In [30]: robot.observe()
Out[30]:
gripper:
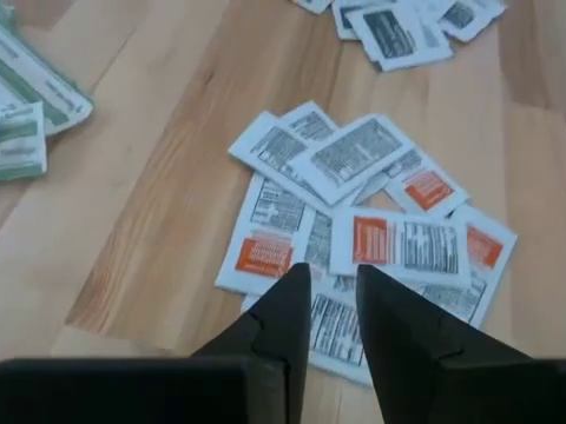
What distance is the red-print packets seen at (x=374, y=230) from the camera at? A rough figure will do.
169 mm
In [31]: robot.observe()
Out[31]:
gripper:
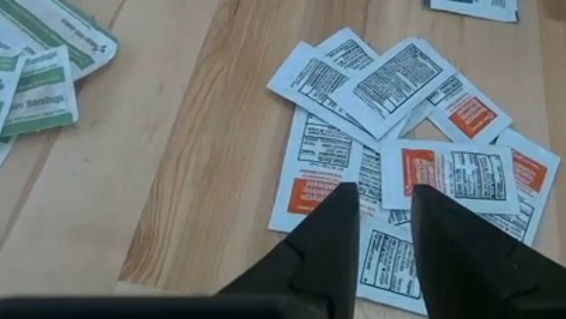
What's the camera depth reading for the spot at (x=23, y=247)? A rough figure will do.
185 mm
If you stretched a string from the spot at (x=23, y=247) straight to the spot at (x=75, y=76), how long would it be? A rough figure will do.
71 mm
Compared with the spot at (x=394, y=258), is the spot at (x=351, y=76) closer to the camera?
No
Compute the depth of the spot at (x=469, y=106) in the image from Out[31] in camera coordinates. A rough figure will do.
214 mm
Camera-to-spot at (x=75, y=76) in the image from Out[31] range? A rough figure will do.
206 mm
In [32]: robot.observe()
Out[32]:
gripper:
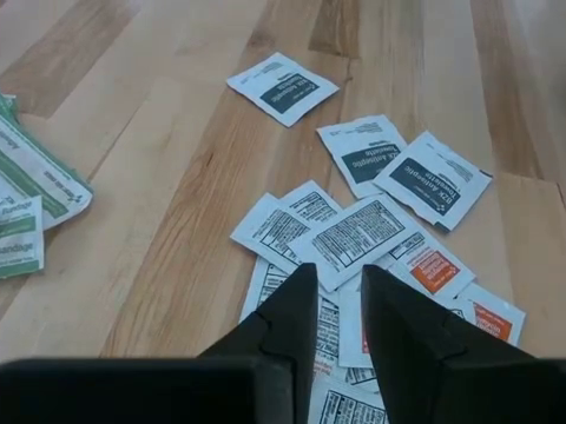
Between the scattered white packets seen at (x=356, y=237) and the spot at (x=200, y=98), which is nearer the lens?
The scattered white packets seen at (x=356, y=237)
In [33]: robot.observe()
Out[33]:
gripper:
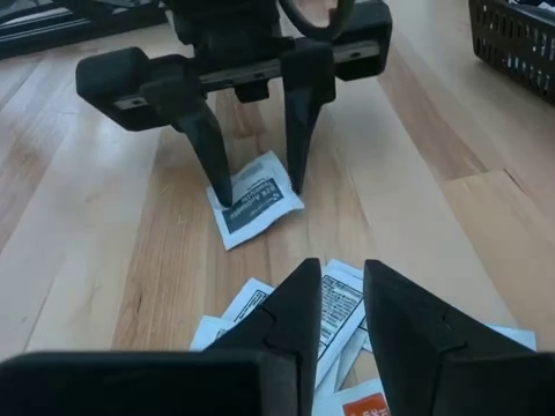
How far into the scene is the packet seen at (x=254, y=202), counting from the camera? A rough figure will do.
219 mm
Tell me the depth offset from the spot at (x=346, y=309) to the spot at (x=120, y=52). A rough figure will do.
59 mm
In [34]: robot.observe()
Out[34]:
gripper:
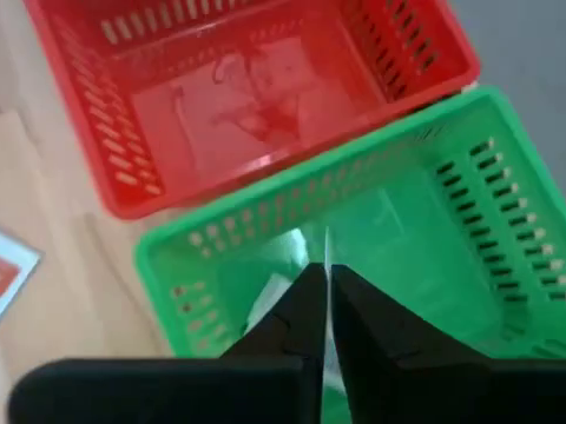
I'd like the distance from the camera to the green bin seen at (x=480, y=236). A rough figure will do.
183 mm
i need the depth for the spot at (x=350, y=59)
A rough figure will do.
208 mm
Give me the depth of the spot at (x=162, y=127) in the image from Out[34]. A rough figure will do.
194 mm
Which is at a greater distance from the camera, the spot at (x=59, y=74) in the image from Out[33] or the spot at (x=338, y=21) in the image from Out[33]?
The spot at (x=59, y=74) in the image from Out[33]
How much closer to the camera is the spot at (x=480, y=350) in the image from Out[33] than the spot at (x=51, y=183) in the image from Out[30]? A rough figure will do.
120 mm
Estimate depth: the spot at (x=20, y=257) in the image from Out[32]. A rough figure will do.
168 mm
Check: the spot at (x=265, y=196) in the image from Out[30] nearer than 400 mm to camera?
Yes
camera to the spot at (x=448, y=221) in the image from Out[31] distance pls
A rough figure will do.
81 mm
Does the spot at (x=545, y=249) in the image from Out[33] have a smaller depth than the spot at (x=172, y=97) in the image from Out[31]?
Yes
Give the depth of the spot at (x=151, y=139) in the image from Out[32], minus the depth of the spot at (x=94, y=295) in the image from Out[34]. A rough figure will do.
43 mm
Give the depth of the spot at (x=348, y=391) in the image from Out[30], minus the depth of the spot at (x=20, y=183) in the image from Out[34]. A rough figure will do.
-44 mm
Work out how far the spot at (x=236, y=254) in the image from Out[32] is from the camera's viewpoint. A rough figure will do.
183 mm
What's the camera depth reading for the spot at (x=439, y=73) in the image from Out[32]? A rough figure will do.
277 mm
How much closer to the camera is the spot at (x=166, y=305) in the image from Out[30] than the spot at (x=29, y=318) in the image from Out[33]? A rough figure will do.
48 mm
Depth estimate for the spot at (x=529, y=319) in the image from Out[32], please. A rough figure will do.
172 mm
